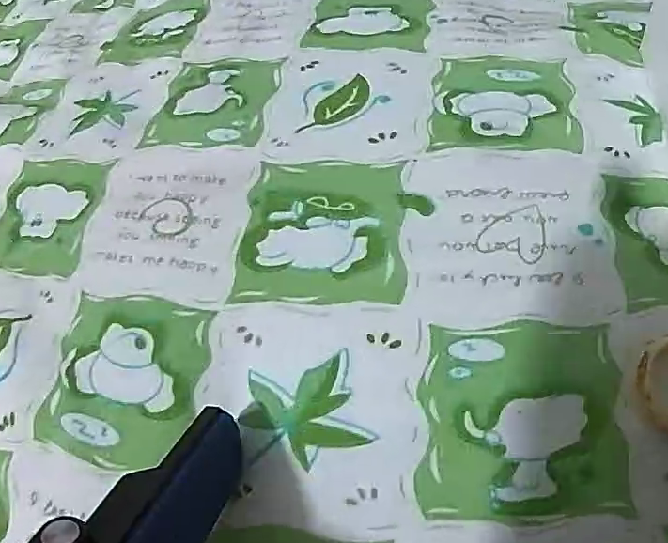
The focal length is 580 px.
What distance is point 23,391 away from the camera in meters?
0.13

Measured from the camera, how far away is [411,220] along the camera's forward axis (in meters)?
0.14

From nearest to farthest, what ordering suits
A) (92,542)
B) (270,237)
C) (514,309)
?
(92,542), (514,309), (270,237)

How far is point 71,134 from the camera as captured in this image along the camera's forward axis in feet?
0.61

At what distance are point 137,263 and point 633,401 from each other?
126 millimetres

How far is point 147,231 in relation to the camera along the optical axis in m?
0.15

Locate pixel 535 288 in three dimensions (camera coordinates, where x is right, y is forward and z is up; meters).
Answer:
(0.046, 0.127, -0.004)

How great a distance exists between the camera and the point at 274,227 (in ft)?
0.49

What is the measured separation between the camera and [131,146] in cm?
17.7

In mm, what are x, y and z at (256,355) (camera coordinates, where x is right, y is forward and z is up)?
(-18, 129, -19)

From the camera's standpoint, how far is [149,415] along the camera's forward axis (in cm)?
12.5

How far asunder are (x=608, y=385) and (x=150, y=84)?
17.7cm

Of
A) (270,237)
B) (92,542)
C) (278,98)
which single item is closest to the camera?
(92,542)

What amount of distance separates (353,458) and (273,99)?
0.378ft

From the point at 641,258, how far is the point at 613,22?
0.11 m

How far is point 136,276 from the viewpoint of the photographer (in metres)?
0.15

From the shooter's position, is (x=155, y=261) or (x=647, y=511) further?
(x=155, y=261)

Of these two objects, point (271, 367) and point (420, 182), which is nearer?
point (271, 367)

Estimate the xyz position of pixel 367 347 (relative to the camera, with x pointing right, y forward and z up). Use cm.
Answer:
(0.7, 12.6, -1.6)

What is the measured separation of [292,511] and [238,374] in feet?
0.11

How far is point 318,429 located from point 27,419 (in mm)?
76

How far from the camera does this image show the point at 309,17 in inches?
8.08

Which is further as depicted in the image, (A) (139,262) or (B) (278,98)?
(B) (278,98)
